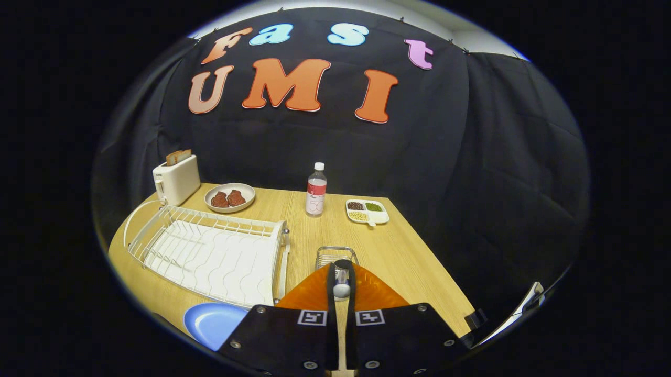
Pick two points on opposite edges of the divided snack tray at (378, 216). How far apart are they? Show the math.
Real span ≈ 15.0 cm
Opposite edges: (346, 210), (387, 212)
Span in the image = √((387 - 346)² + (212 - 210)²) = 41 px
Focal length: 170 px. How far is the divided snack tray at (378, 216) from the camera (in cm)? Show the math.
Depth = focal length · real span / span in the image = 170 · 15.0 / 41 = 62.2 cm
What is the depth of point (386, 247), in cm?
44.6
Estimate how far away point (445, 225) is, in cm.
78.9
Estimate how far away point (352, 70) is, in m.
0.533
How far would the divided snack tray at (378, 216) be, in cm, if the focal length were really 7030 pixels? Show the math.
Depth = focal length · real span / span in the image = 7030 · 15.0 / 41 = 2572.0 cm
